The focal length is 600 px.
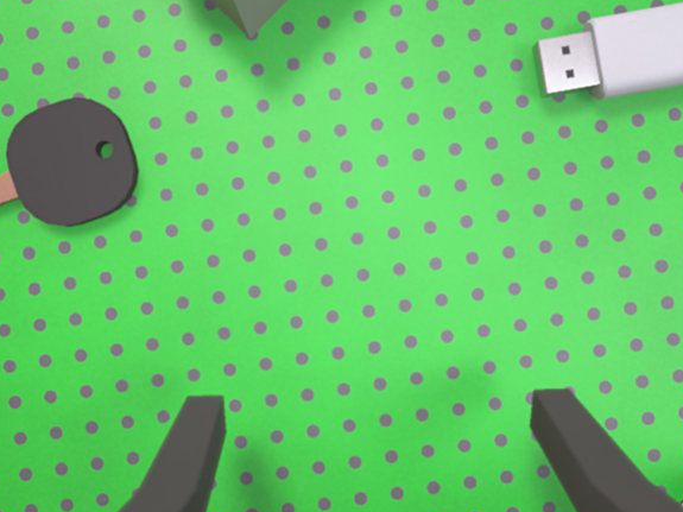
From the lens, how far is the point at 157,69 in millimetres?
139

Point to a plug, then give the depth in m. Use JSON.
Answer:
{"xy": [630, 52], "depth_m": 0.131}

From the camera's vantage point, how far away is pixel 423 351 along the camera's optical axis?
5.43 inches

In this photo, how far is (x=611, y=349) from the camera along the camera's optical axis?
0.138 metres

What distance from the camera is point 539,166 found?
138 millimetres

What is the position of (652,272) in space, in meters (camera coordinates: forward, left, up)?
(0.138, -0.071, -0.004)

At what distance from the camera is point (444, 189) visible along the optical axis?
138 millimetres

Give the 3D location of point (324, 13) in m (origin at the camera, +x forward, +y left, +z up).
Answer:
(0.139, 0.004, 0.056)

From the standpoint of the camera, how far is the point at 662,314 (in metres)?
0.138

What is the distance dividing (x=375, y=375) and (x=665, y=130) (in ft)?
0.287

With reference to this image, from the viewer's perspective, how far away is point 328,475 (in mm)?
138

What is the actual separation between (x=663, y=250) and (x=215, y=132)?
10.7cm

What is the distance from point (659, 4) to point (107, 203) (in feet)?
0.442

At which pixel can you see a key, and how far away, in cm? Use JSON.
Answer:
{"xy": [61, 166], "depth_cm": 13.5}

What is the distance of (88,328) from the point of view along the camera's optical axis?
0.454ft
